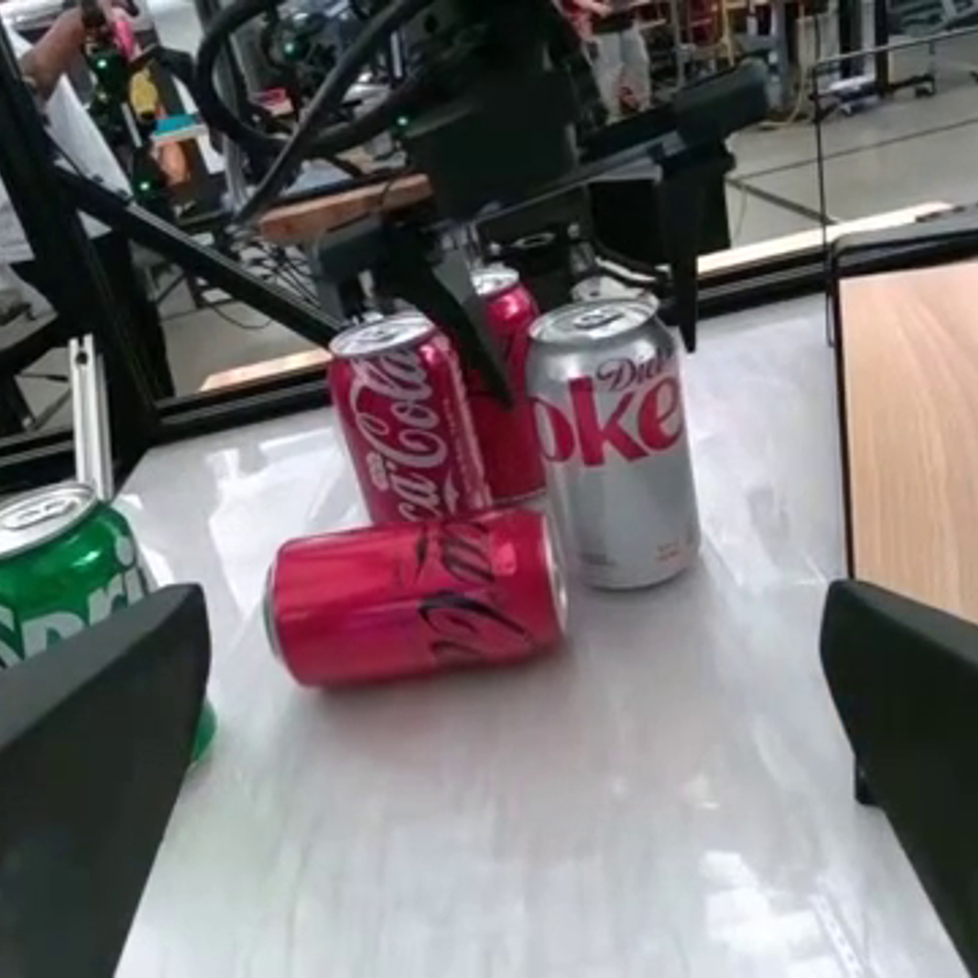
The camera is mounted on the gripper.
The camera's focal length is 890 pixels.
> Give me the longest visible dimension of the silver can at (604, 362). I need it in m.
0.128 metres.
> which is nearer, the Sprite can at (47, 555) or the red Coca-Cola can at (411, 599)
The Sprite can.
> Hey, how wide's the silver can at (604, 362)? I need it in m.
0.061 metres.
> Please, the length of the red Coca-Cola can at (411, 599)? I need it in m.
0.124 metres.
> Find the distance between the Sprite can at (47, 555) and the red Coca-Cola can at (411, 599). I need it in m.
0.140 metres.
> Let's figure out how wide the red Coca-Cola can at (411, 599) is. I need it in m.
0.062 metres.
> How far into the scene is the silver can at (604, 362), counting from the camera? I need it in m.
0.366 metres.
